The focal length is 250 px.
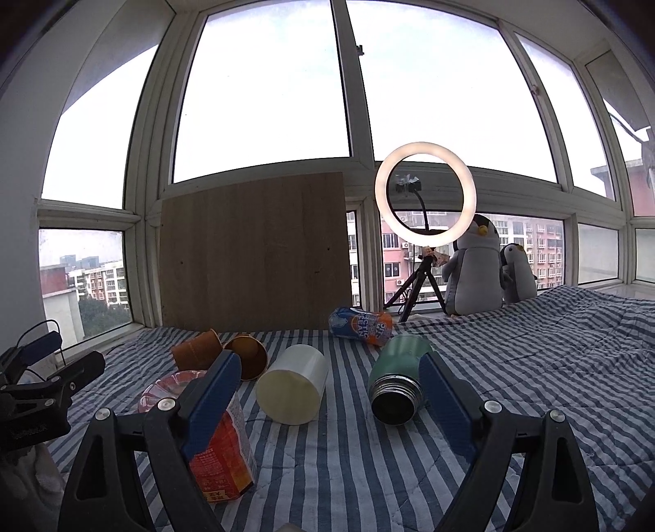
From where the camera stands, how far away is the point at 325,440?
225mm

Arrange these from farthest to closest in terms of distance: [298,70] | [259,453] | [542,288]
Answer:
[542,288]
[298,70]
[259,453]

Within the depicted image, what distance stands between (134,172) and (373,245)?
32.48 inches

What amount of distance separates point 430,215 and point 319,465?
0.640 m

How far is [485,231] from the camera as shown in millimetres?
592

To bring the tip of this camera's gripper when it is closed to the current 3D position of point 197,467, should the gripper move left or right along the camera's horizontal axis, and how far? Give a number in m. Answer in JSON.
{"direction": "left", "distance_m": 0.093}

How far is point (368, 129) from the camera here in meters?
0.637

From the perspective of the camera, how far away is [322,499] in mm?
146

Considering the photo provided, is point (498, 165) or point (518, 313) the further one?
point (498, 165)

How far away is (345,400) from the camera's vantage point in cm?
30.1

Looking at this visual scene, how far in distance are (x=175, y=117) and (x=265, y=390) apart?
92.2 cm

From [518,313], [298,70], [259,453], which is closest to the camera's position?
[259,453]

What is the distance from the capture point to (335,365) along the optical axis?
1.338ft

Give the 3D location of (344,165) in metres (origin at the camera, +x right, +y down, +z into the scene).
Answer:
(0.042, -0.326, 0.643)

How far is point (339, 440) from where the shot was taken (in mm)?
224

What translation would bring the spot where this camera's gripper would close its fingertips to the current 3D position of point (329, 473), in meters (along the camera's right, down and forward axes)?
(0.000, 0.130, 0.048)

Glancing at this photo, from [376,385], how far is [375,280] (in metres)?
0.465

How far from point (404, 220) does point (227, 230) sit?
469mm

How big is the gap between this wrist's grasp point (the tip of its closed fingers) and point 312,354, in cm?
19.5

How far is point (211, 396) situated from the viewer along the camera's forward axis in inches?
3.13

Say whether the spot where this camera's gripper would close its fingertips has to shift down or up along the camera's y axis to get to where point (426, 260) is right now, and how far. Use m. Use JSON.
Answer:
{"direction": "up", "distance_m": 0.095}

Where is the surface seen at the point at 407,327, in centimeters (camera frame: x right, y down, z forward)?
(18.1, 10.0, 55.9)

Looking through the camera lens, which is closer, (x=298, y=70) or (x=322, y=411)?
(x=322, y=411)

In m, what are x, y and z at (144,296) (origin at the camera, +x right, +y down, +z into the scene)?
(-0.606, 0.043, 0.671)

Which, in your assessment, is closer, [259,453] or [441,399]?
[441,399]

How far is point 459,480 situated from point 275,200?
0.661 m

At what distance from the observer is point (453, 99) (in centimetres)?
63.2
